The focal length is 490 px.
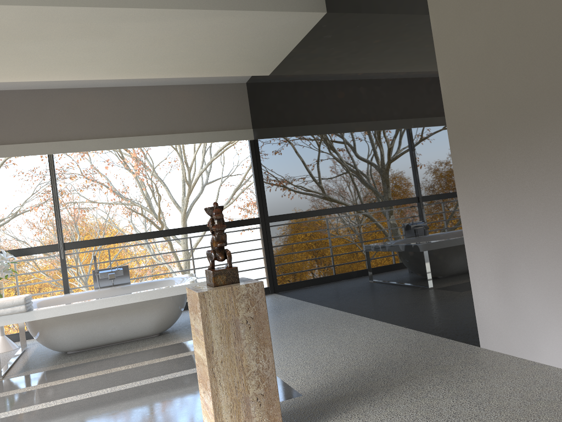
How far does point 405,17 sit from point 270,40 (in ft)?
6.07

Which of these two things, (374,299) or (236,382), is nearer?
(236,382)

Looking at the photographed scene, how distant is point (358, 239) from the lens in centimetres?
437

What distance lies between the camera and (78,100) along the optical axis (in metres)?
6.14

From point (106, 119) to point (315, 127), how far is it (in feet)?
9.53

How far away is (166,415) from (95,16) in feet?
10.0

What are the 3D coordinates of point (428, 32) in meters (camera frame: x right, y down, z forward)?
(0.96, -1.13, 3.16)

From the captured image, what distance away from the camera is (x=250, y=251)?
28.3 ft

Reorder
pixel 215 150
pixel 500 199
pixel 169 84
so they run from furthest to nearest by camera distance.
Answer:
pixel 215 150 → pixel 169 84 → pixel 500 199

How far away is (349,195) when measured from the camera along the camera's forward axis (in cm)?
442

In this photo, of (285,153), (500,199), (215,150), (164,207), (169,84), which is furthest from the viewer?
(215,150)

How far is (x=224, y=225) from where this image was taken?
2200mm

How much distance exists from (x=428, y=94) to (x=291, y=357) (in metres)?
2.02

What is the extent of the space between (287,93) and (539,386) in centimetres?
403

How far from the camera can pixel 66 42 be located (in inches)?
169

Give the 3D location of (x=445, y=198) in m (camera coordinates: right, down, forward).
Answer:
(1.08, -0.05, 3.19)

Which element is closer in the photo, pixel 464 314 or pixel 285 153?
pixel 464 314

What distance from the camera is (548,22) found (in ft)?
7.70

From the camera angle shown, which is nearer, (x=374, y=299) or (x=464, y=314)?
(x=464, y=314)

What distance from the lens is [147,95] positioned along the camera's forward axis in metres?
6.44

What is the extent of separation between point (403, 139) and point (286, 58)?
2362mm

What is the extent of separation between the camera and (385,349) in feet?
10.8

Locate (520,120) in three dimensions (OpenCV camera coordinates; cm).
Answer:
(126, -45, 256)
